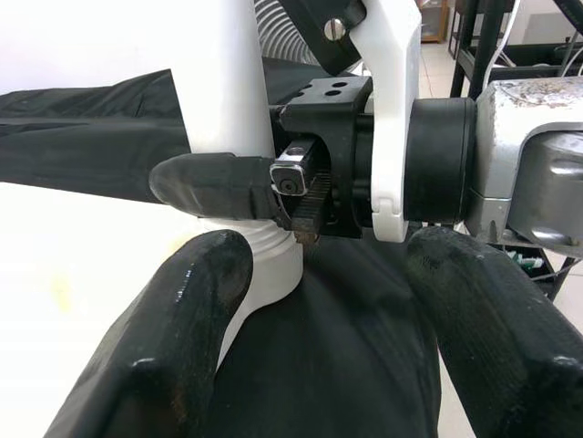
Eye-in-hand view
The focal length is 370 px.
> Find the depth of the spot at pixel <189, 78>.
About 13.3 centimeters
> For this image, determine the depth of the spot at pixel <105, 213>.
About 25.1 centimeters
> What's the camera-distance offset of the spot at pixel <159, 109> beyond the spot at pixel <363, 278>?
About 23.4 centimeters
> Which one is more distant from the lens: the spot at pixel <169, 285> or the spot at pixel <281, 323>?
The spot at pixel <281, 323>
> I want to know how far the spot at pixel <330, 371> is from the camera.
About 16.1 centimeters
